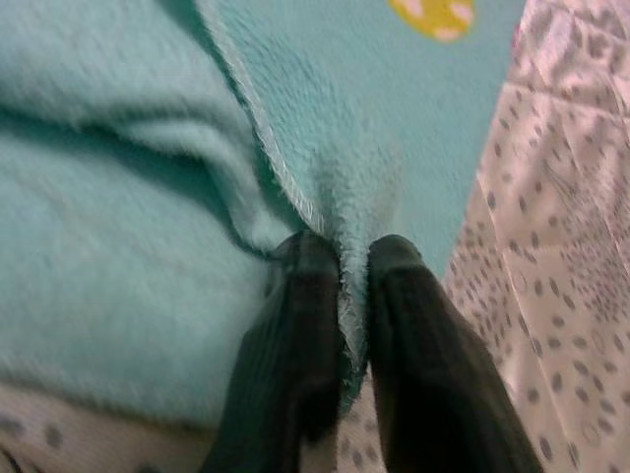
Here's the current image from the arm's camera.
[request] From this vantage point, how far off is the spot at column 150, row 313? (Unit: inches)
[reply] Maybe 3.3in.
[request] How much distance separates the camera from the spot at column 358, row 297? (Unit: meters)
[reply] Somewhere near 0.082m.
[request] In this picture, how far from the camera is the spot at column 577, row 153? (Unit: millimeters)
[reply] 236mm.
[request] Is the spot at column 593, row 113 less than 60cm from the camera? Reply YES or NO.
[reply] YES
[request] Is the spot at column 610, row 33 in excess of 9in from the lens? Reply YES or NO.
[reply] YES
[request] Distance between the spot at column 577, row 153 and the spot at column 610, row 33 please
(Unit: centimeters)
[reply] 18.6cm
